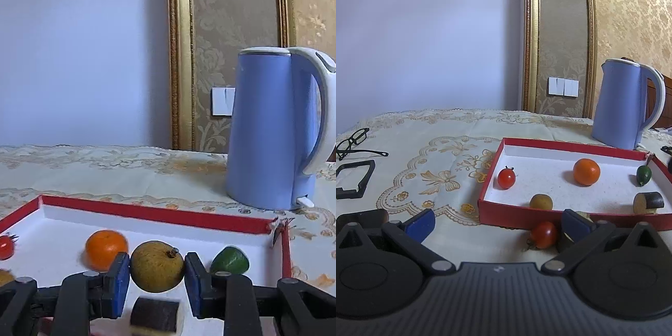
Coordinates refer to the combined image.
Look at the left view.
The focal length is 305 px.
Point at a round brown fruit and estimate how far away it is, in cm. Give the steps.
Position in the image: (157, 266)
Edges: (157, 240), (157, 292)
Span in the image = 292 - 240 = 52 px
Real span ≈ 2.4 cm
Depth = focal length * real span / span in the image = 305 * 2.4 / 52 = 14.1 cm
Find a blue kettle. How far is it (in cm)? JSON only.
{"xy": [278, 131], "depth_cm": 38.9}
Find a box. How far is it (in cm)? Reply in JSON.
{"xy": [160, 215], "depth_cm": 35.7}
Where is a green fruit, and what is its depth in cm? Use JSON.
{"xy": [230, 260], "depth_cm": 26.9}
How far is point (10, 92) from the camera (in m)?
1.037
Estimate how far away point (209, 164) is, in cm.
63.1
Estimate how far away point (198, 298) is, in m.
0.097
